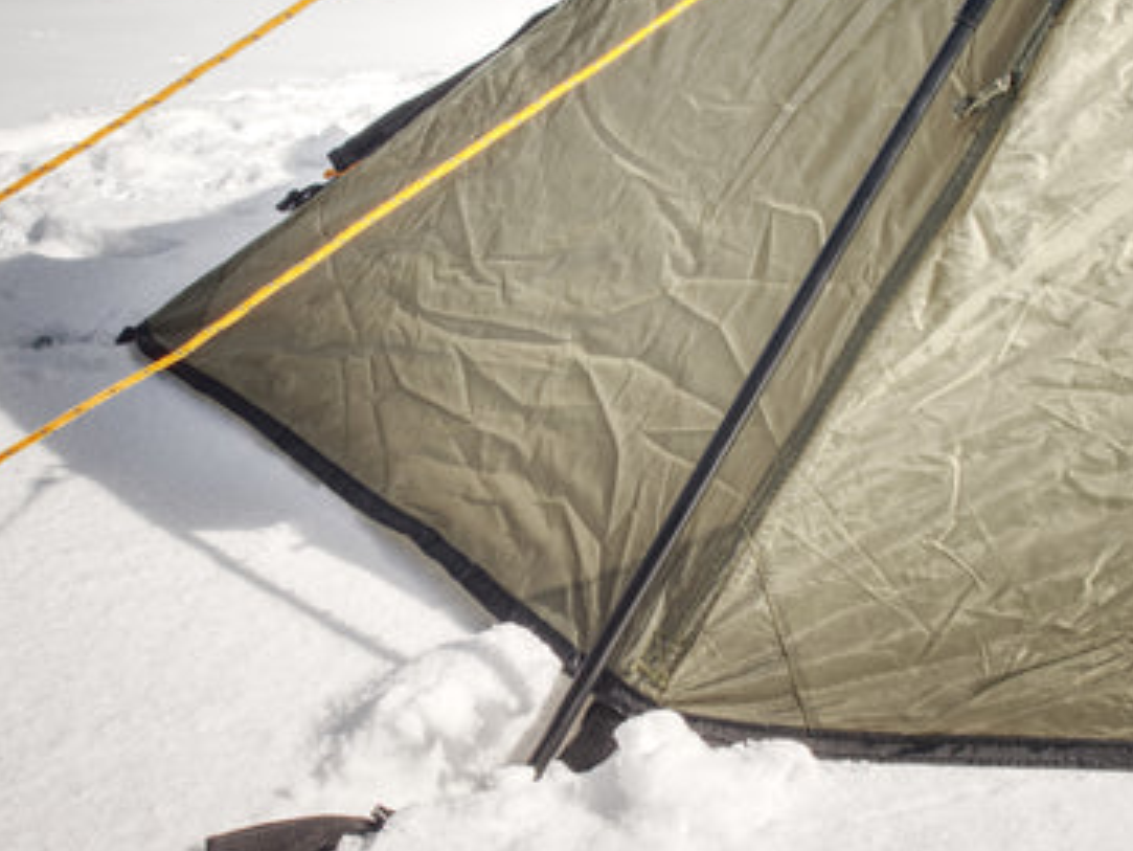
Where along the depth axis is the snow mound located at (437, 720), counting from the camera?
Roughly 92.2 cm.

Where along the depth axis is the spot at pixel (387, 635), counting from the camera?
Roughly 106.2 cm.

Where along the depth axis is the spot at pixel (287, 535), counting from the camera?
Roughly 120.0 cm.

